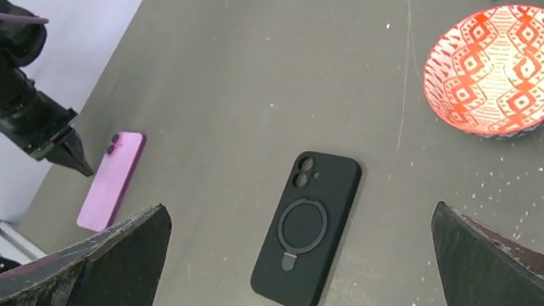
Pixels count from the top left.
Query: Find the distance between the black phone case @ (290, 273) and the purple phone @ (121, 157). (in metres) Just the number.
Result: 0.346
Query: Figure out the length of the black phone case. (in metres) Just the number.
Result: 0.149
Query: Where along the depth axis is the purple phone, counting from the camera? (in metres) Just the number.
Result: 0.628
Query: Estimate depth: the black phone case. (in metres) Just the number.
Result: 0.414
